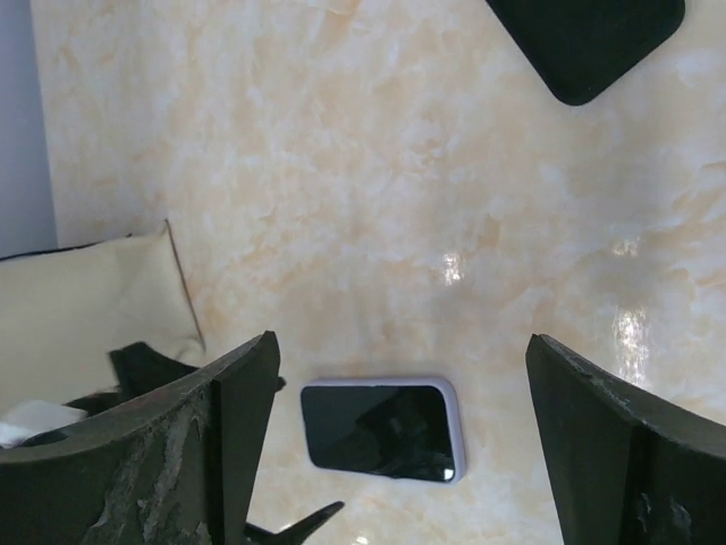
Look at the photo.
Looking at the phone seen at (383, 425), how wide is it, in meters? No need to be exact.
0.08 m
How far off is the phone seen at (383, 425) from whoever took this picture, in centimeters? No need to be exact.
37 cm
